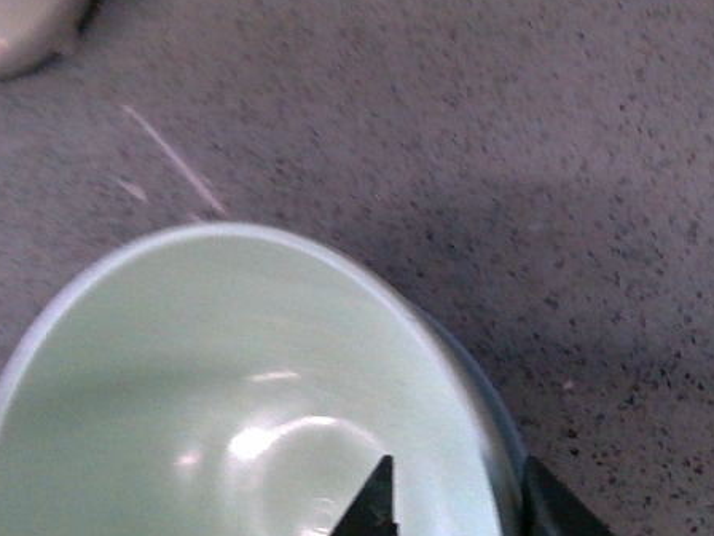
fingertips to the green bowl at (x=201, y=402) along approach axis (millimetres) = 55
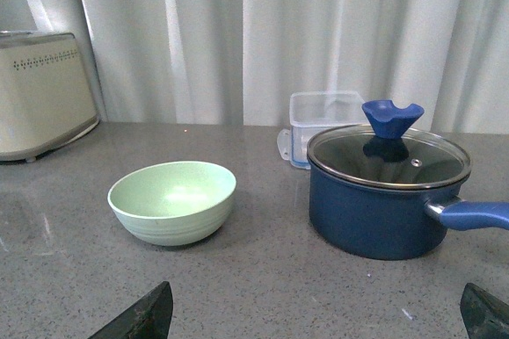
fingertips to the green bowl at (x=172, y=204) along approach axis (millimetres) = 298
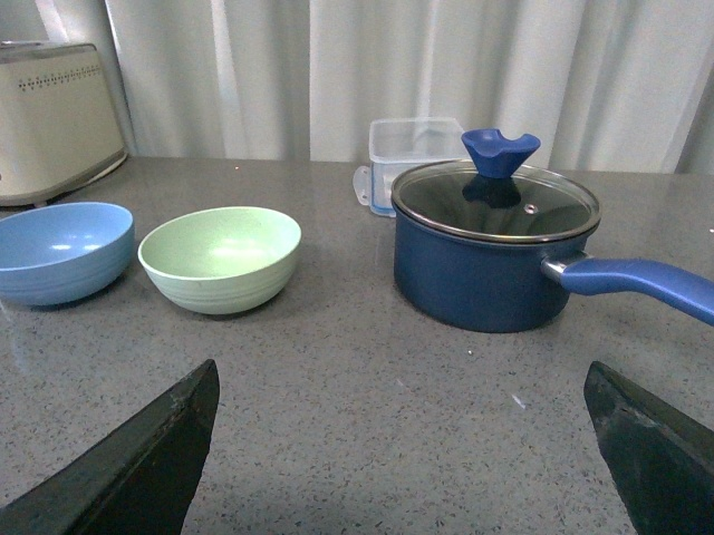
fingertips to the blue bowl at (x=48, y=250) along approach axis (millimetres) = 303
